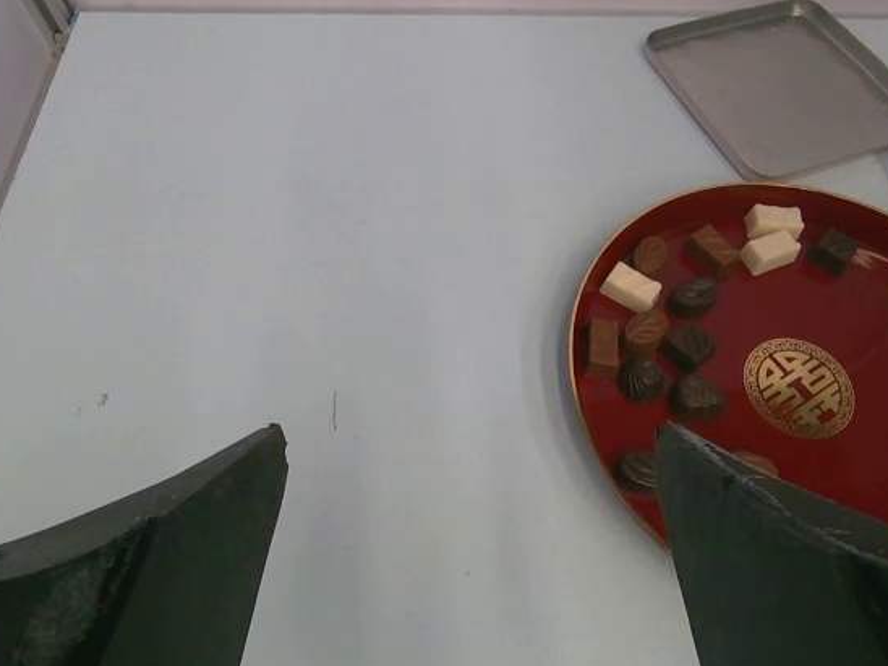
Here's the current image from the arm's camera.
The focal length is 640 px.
Which vertical direction in the frame gets the white cube seen at 767,219 over to the dark chocolate seen at 687,344?
Options: up | down
=> down
Please indicate whether the white cube seen at 767,219 is to the left or right of the robot's gripper in the image.
Options: right | left
=> right
Is the cream-white chocolate seen at 770,251 more than 90 centimetres distant from the gripper fingertips along a straight line?
Options: Yes | No
=> No
Which horizontal direction, as seen in the wrist camera image, should the dark chocolate seen at 687,344 be moved so it's aligned with the gripper?
Options: left | right
=> left
